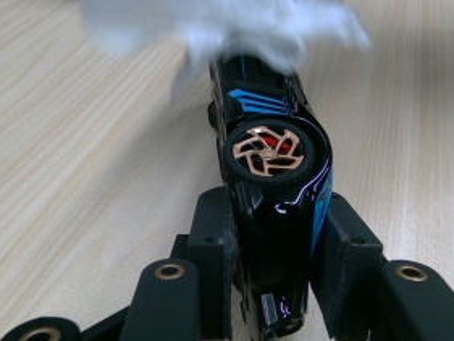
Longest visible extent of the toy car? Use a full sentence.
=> The length of the toy car is about 0.070 meters.
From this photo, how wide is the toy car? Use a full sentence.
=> A grasp on the toy car requires a jaw opening of about 0.021 meters.
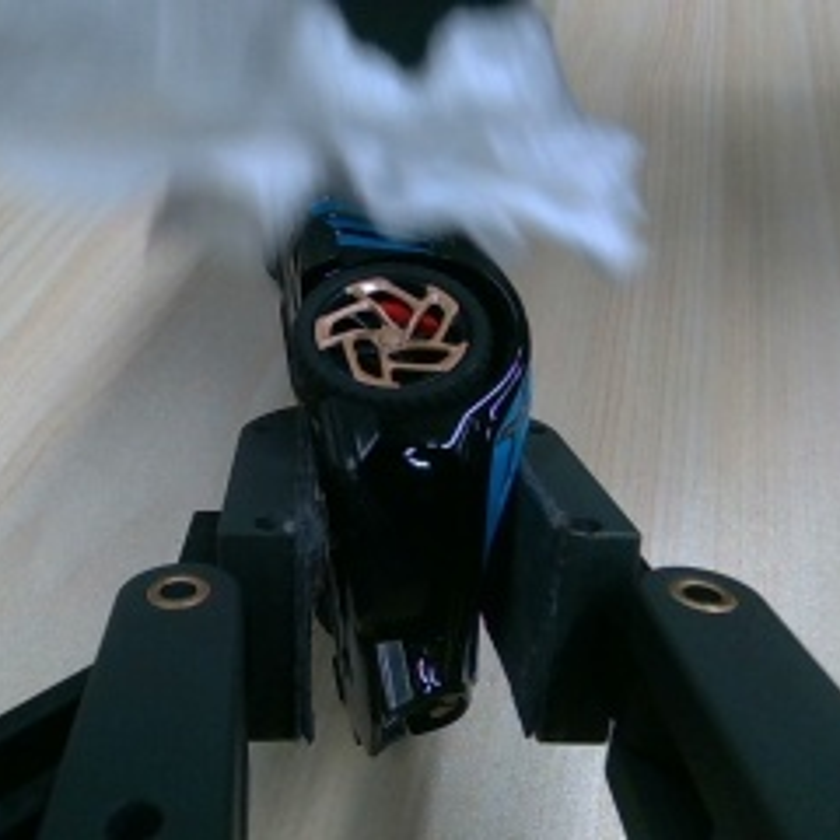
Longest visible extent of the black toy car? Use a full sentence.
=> The length of the black toy car is about 0.054 meters.
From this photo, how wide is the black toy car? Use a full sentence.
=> A grasp on the black toy car requires a jaw opening of about 0.020 meters.
